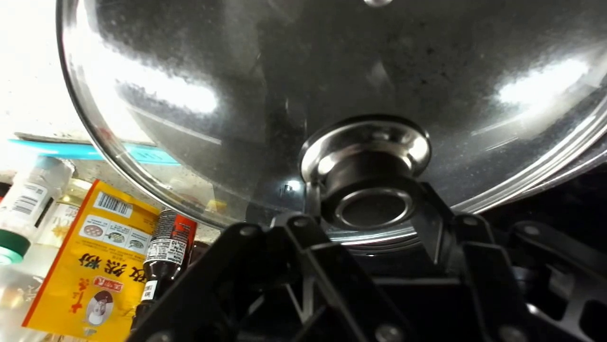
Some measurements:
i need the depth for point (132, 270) 40.8 cm from the camera.
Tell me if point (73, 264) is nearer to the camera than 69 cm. yep
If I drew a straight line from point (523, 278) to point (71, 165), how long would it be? 44.0 cm or so.
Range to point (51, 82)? About 31.3 cm from the camera.
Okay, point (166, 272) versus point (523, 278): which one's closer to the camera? Point (523, 278) is closer to the camera.
